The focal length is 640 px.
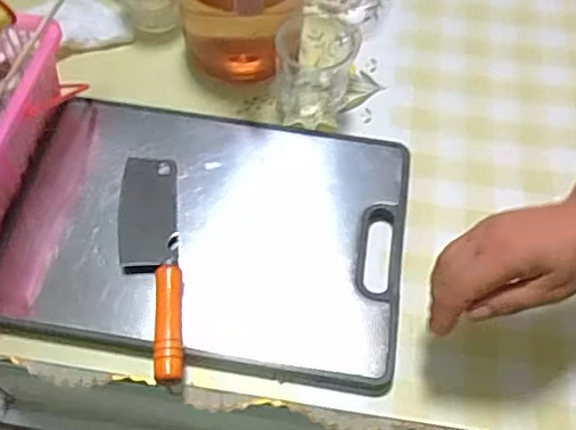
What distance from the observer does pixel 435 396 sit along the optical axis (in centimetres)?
51.7

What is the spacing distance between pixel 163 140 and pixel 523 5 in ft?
1.520

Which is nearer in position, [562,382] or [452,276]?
[452,276]

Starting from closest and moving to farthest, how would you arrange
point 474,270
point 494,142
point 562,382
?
point 474,270 < point 562,382 < point 494,142

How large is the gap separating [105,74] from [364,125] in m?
0.293

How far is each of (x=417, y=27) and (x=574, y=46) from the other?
0.594 feet

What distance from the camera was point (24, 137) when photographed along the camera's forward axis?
588 mm

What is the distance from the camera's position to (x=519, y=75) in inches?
28.14

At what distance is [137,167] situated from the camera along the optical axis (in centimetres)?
60.7

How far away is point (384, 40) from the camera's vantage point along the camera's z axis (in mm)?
721

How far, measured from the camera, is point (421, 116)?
672 millimetres

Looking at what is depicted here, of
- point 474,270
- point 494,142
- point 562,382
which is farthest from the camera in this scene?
point 494,142

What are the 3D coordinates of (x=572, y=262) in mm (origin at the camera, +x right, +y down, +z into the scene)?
(188, 31, 426)

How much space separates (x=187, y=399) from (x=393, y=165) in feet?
0.935

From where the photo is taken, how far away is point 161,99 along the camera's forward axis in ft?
2.375

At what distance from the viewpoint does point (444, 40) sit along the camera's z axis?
731mm

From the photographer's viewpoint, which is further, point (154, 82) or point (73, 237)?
point (154, 82)

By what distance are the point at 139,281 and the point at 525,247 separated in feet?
1.029

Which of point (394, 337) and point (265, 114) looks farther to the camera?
point (265, 114)

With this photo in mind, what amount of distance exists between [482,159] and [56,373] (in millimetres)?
447

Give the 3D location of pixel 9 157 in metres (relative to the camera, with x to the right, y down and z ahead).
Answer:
(-0.251, -0.052, 0.574)

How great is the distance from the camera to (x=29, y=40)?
601 mm

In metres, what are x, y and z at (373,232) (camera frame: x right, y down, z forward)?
(0.081, 0.017, 0.604)
